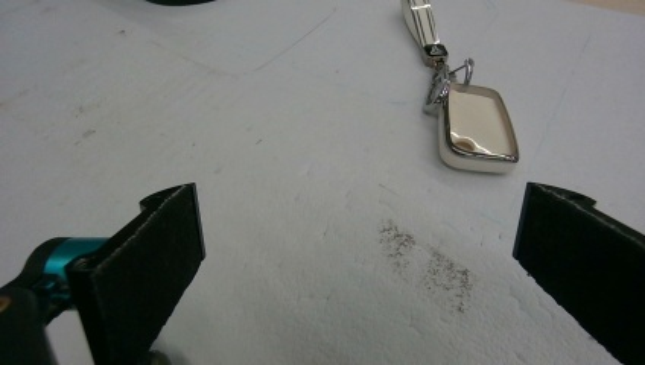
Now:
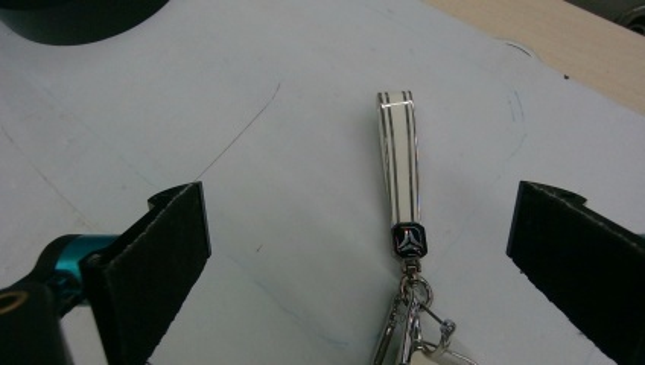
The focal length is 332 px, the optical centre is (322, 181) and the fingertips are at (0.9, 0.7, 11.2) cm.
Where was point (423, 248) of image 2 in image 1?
[445, 53]
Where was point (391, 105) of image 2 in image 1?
[418, 8]
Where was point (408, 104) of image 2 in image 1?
[427, 7]
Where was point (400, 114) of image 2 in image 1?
[424, 13]
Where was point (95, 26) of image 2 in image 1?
out of view
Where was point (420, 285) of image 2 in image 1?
[446, 67]
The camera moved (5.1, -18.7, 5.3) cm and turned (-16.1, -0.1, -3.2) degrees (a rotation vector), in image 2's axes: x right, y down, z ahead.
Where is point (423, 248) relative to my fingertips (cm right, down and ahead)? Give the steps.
Same point in image 1: (445, 53)
Lens distortion: small
Corrected for the turn = (445, 53) rotated by (16.1, 0.1, 3.2) degrees = (477, -62)
Parallax in y = -62 - 248 = -310 px
Pixels from centre = -62 - 181 = -243 px
Depth = (focal length * move down - pixels from centre * move ahead) / parallax = (332 * (-18.7) - (-243) * 5.3) / (-310) = (-6208.4 - (-1287.9)) / (-310) = -4920.5 / (-310) = 15.9 cm
Right of the camera = (x - centre x) * depth / focal length = (423 - 322) * 15.9 / 332 = 4.8 cm
Down from the camera = (y - centre y) * depth / focal length = (248 - 181) * 15.9 / 332 = 3.2 cm
Offset = (right, down, depth) - fingertips = (4.8, 3.2, 15.9) - (0.9, 0.7, 11.2) = (3.9, 2.5, 4.7) cm
Between the fingers? no
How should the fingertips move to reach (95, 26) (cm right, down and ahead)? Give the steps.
Same point in image 1: out of view, so can't triangulate
Estimated depth ≈ 21.7 cm
Right of the camera ≈ -15.0 cm
Down from the camera ≈ -10.3 cm
Offset = (right, down, depth) - fingertips = (-15.0, -10.3, 21.7) - (0.9, 0.7, 11.2) = (-15.9, -11.0, 10.5) cm
Between the fingers? no
